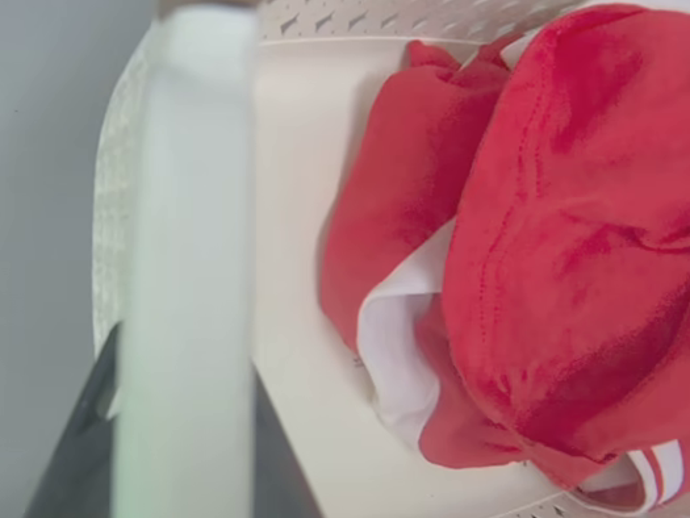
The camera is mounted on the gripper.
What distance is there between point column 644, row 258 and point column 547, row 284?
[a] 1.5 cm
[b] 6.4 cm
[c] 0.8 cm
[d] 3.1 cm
d
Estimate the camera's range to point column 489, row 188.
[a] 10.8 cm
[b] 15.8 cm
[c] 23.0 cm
c
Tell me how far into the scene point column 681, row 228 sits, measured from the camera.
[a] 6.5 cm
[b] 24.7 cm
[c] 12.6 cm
b
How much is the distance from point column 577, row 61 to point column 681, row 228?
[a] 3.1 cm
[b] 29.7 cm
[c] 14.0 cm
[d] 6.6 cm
d
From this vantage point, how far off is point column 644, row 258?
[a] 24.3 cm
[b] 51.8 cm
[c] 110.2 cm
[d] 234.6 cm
a
